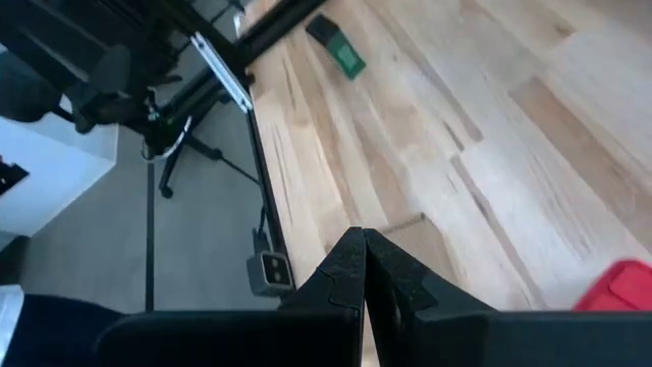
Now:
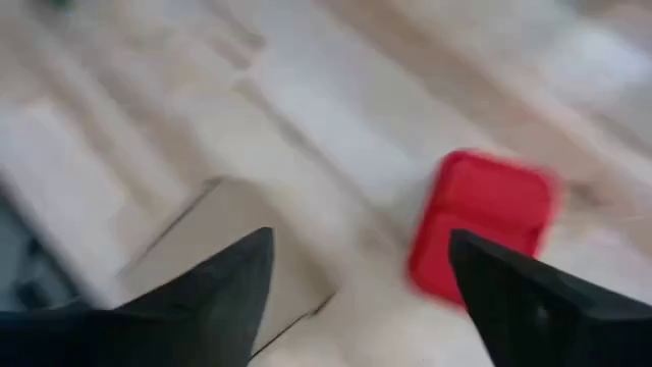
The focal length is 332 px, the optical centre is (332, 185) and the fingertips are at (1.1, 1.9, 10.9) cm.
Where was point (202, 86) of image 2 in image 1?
[425, 151]
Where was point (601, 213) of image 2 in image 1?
out of view
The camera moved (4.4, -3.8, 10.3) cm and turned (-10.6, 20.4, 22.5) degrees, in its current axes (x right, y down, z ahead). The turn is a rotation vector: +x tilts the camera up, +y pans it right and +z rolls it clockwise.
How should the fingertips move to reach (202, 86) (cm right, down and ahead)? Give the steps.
Same point in image 1: (425, 151)
Lens distortion: small
Corrected for the turn = (425, 151) rotated by (10.6, -20.4, -22.5) degrees = (276, 79)
Disparity in x = 276 - 202 = 74 px
Pixels from centre = 276 - 332 = -56 px
Depth = (focal length * move right - pixels from centre * move ahead) / disparity = (332 * 4.4 - (-56) * 10.3) / 74 = (1460.8 - (-576.8)) / 74 = 2037.6 / 74 = 27.5 cm
Right of the camera = (x - centre x) * depth / focal length = (202 - 332) * 27.5 / 332 = -10.8 cm
Down from the camera = (y - centre y) * depth / focal length = (86 - 185) * 27.5 / 332 = -8.2 cm
Offset = (right, down, depth) - fingertips = (-10.8, -8.2, 27.5) - (1.1, 1.9, 10.9) = (-11.9, -10.1, 16.6) cm
Between the fingers? no
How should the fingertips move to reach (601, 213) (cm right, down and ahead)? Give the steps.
Same point in image 1: out of view, so can't triangulate
Estimated depth ~ 19.5 cm
Right of the camera ~ 16.0 cm
Down from the camera ~ 1.7 cm
Offset = (right, down, depth) - fingertips = (16.0, 1.7, 19.5) - (1.1, 1.9, 10.9) = (14.9, -0.2, 8.6) cm
Between the fingers? no
